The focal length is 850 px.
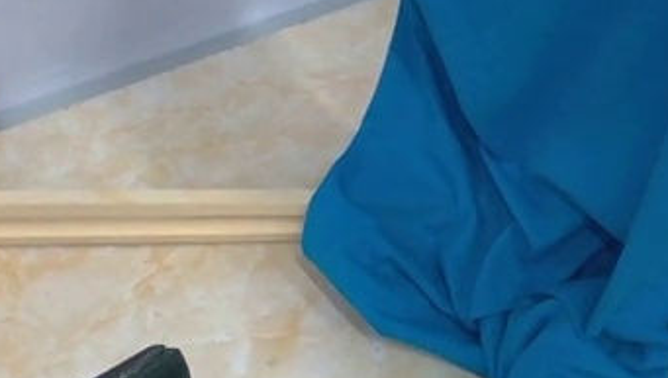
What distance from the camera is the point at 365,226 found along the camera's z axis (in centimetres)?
53.1

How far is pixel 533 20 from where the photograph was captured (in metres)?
0.445

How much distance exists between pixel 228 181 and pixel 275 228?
67 mm

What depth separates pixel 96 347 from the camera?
0.519 m

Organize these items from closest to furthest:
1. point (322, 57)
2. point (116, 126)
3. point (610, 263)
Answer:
point (610, 263), point (116, 126), point (322, 57)

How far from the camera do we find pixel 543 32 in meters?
0.442

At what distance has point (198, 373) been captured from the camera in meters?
0.510

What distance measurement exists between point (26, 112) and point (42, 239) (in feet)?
0.448

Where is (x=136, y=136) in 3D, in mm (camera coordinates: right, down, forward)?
(-142, -37, 640)

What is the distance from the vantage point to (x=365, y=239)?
527 millimetres

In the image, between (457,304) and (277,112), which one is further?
(277,112)

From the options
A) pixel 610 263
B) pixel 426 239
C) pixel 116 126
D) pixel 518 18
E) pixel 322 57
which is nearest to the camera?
pixel 518 18

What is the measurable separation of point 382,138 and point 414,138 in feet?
0.073

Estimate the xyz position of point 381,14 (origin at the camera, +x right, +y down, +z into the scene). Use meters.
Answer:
(0.043, -0.151, 0.755)

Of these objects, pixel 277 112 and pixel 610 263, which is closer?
pixel 610 263

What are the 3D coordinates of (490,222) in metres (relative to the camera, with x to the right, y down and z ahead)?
(0.101, 0.021, 0.536)

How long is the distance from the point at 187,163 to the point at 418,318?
211mm

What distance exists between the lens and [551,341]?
0.472 meters

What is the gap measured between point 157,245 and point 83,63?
192 millimetres

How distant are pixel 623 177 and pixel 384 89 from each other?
0.189 metres

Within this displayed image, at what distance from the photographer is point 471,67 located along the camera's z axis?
1.621 ft

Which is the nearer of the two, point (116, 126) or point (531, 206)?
point (531, 206)

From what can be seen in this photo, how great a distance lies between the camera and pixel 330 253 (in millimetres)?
528
